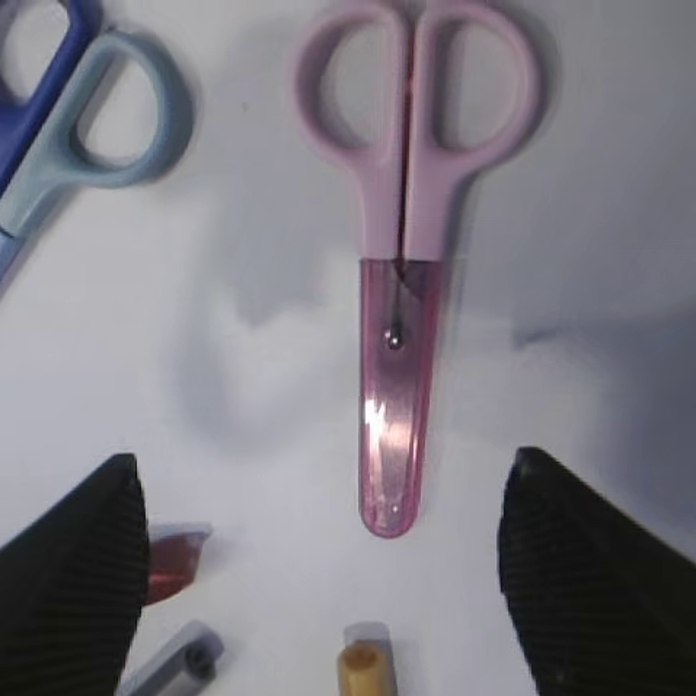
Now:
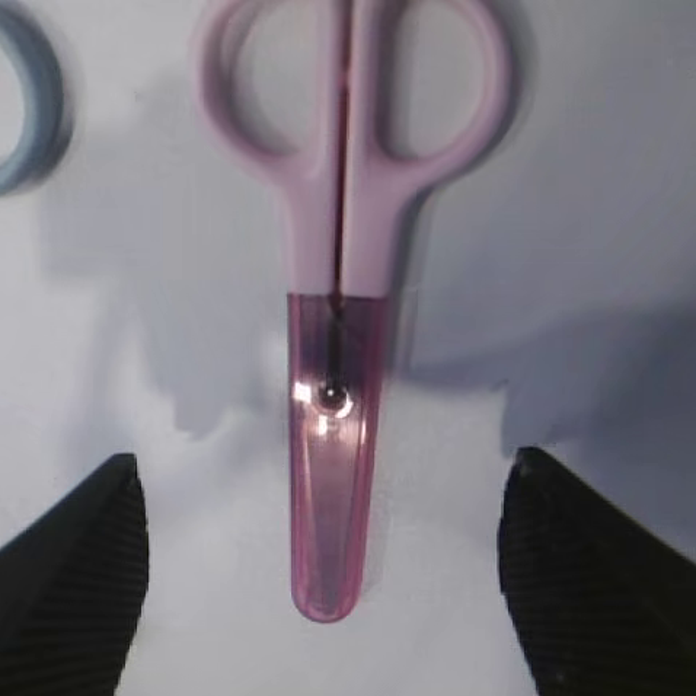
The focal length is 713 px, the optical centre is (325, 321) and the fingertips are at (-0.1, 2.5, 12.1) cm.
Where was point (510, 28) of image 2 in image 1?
[539, 47]
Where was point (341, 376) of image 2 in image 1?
[403, 327]
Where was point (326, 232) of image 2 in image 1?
[392, 208]
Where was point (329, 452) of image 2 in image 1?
[393, 391]
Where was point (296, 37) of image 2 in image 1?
[370, 56]
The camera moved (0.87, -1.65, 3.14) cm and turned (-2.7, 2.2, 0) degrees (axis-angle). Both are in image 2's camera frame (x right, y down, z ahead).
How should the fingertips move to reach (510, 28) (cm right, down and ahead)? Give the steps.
Same point in image 1: (539, 47)
Lens distortion: small
With the camera's turn undone = (539, 47) rotated by (2.7, -2.2, 0) degrees = (513, 11)
Parallax in y = 11 - 28 = -17 px
Pixels from centre = 11 - 321 = -310 px
Depth = (focal length * move down - pixels from centre * move ahead) / parallax = (713 * (-1.65) - (-310) * 3.14) / (-17) = (-1176.45 - (-973.4)) / (-17) = -203.05 / (-17) = 11.9 cm
Right of the camera = (x - centre x) * depth / focal length = (510 - 325) * 11.9 / 713 = 3.1 cm
Down from the camera = (y - centre y) * depth / focal length = (28 - 321) * 11.9 / 713 = -4.9 cm
Offset = (right, down, depth) - fingertips = (3.1, -4.9, 11.9) - (-0.1, 2.5, 12.1) = (3.2, -7.4, -0.2) cm
Between the fingers? no
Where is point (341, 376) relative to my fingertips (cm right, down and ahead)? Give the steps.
Same point in image 1: (403, 327)
Lens distortion: small
With the camera's turn undone = (403, 327) rotated by (2.7, -2.2, 0) degrees = (375, 293)
Parallax in y = 293 - 376 = -83 px
Pixels from centre = 293 - 321 = -28 px
Depth = (focal length * move down - pixels from centre * move ahead) / parallax = (713 * (-1.65) - (-28) * 3.14) / (-83) = (-1176.45 - (-87.92)) / (-83) = -1088.53 / (-83) = 13.1 cm
Right of the camera = (x - centre x) * depth / focal length = (341 - 325) * 13.1 / 713 = 0.3 cm
Down from the camera = (y - centre y) * depth / focal length = (376 - 321) * 13.1 / 713 = 1.0 cm
Offset = (right, down, depth) - fingertips = (0.3, 1.0, 13.1) - (-0.1, 2.5, 12.1) = (0.4, -1.5, 1.0) cm
Between the fingers? no
